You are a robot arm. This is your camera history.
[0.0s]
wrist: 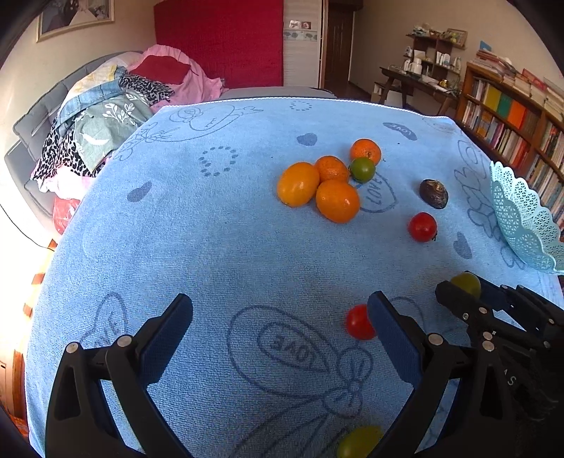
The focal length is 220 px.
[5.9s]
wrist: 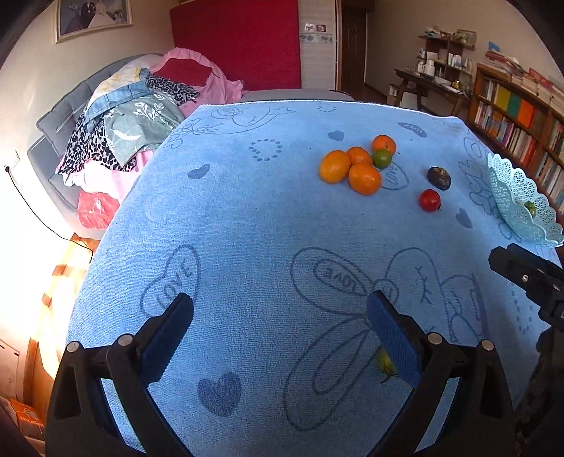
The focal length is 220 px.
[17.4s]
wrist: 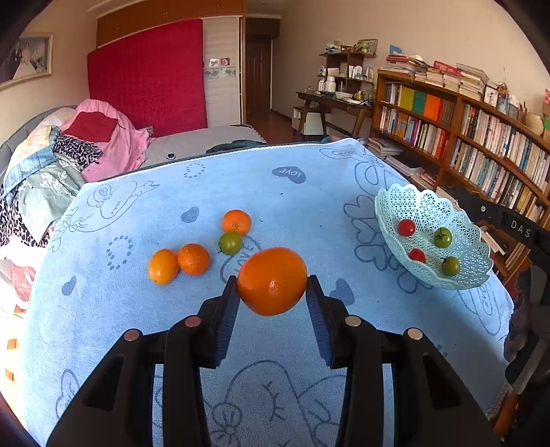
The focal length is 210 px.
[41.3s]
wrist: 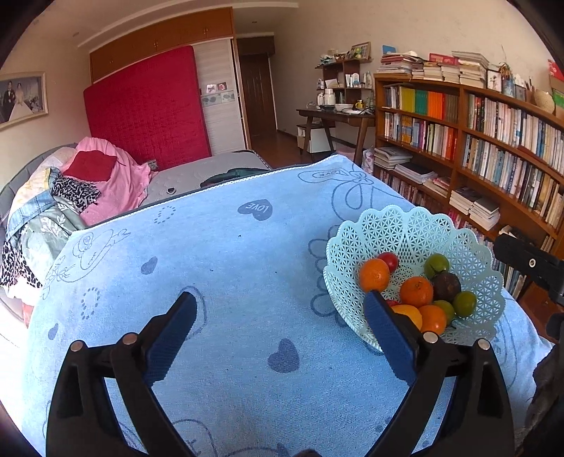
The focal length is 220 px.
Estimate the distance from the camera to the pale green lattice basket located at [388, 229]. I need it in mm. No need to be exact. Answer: approx. 269 mm
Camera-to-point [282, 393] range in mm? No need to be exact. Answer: approx. 157 mm
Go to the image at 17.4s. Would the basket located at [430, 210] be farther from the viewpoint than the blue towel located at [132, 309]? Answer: yes
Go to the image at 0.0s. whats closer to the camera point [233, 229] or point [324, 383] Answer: point [324, 383]
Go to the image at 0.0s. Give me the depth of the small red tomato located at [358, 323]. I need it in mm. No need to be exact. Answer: approx. 123 mm
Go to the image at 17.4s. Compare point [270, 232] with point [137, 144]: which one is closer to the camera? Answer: point [270, 232]
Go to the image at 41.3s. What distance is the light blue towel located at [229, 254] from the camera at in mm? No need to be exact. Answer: approx. 314 mm
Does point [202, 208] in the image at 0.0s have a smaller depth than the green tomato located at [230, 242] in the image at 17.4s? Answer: yes
